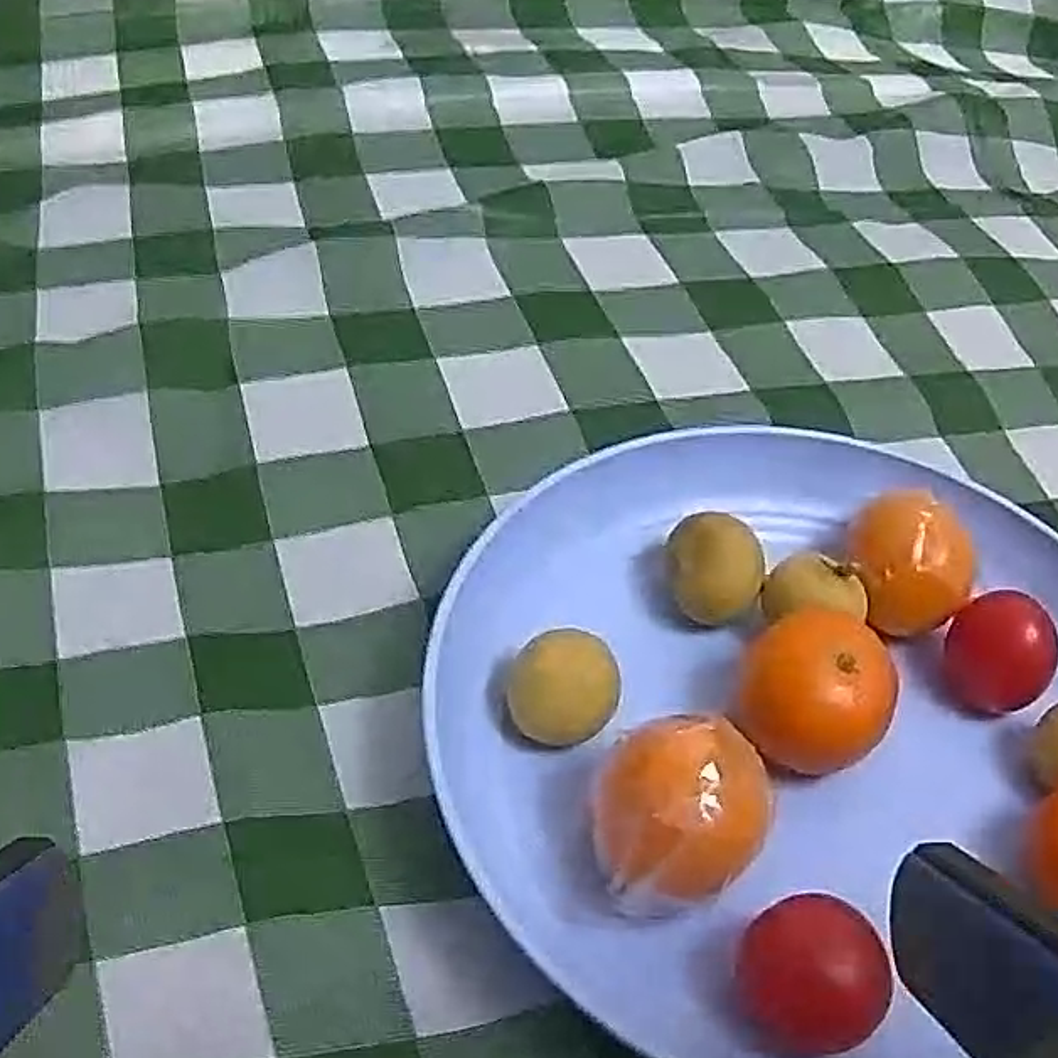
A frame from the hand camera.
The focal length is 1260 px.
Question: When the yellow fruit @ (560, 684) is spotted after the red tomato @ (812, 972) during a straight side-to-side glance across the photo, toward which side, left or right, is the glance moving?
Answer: Left.

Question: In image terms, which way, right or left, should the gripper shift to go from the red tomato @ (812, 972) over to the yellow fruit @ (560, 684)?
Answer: Left.

